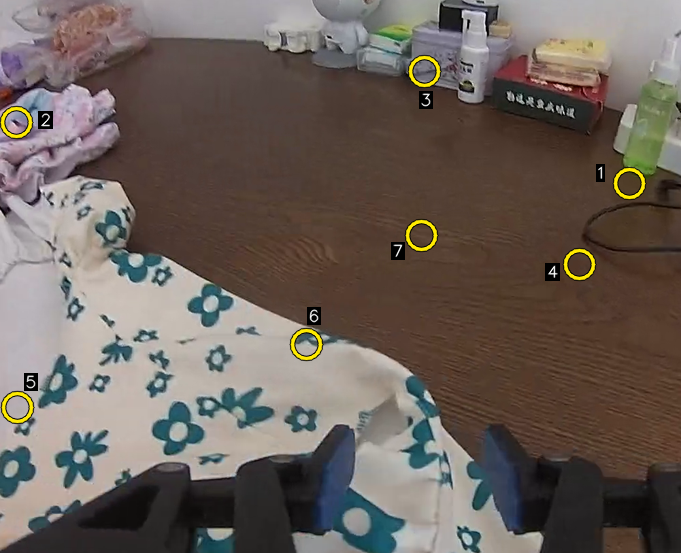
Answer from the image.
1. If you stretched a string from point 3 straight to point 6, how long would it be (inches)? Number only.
15.7
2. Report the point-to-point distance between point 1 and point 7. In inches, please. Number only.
7.7
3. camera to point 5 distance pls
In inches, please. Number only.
9.8
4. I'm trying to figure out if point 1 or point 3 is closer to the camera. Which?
point 1
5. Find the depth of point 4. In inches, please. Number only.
11.8
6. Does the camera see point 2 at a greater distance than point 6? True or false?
True.
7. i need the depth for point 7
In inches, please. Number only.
13.0
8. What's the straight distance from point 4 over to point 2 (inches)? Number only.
22.2
